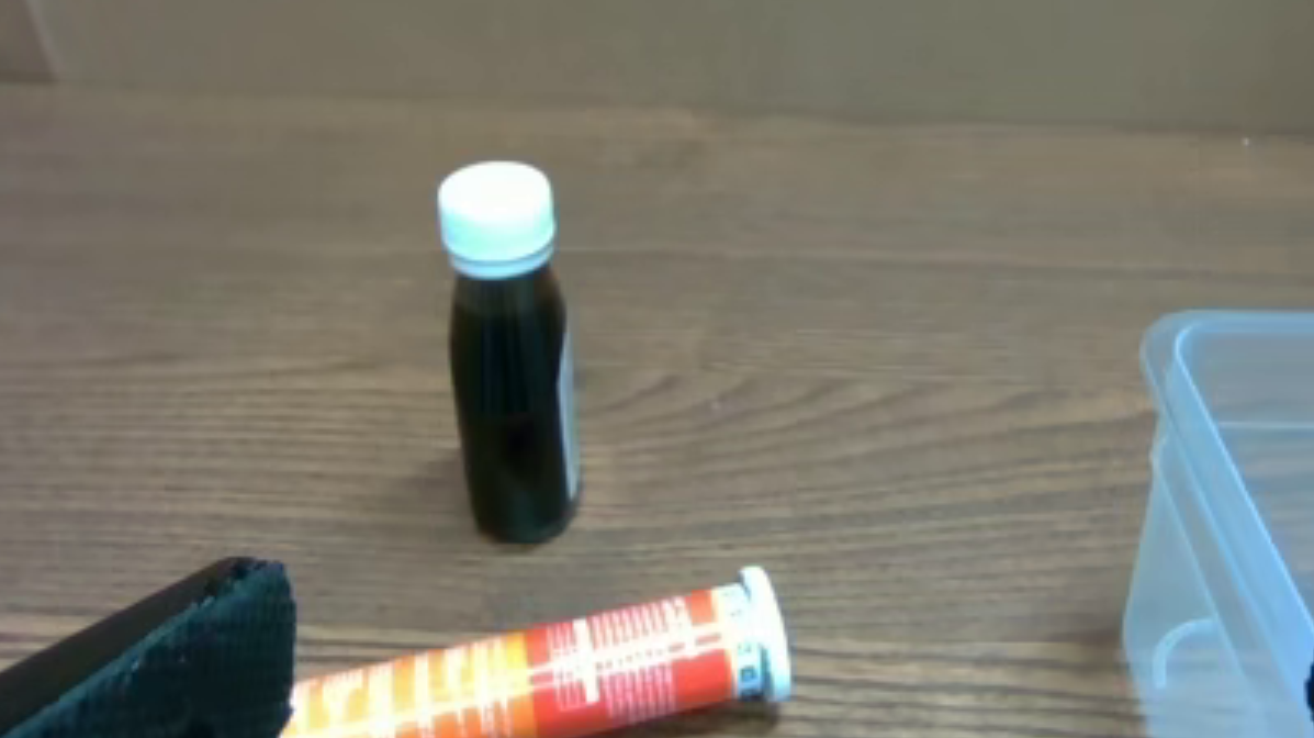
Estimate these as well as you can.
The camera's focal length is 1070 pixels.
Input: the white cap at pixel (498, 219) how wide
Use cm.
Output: 2.9 centimetres
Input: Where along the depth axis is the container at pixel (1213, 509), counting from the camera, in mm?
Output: 211 millimetres
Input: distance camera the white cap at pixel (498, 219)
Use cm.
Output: 28.0 centimetres
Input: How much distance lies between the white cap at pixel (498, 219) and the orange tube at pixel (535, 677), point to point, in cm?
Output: 11.4 centimetres
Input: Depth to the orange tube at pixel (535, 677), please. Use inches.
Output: 10.0 inches
